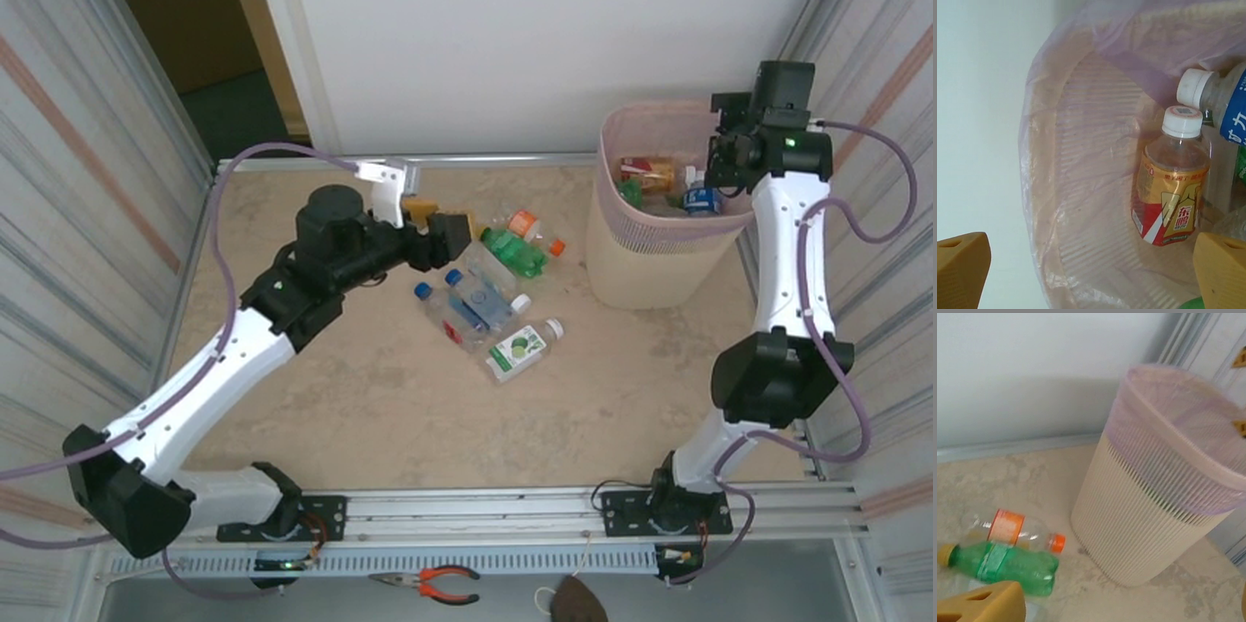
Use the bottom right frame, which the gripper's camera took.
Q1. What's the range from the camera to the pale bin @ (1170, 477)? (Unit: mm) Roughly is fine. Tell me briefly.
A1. Estimated at 366 millimetres.

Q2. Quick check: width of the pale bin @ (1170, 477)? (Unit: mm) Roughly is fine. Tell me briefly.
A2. Something like 218 millimetres.

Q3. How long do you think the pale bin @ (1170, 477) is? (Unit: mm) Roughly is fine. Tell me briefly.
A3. Approximately 371 millimetres.

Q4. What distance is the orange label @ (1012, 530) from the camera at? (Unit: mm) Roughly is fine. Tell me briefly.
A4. It's roughly 440 millimetres from the lens.

